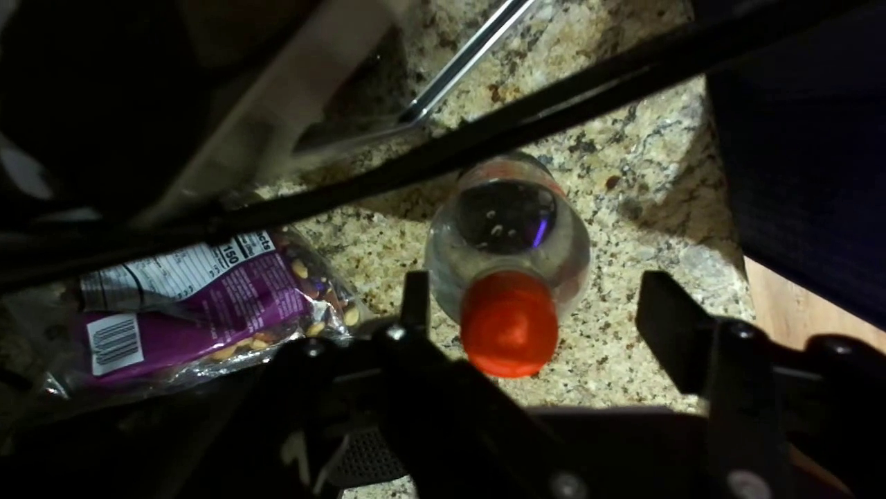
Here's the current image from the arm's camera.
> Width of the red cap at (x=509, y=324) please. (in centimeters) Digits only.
2.8
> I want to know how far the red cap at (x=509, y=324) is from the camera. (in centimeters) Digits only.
14.3
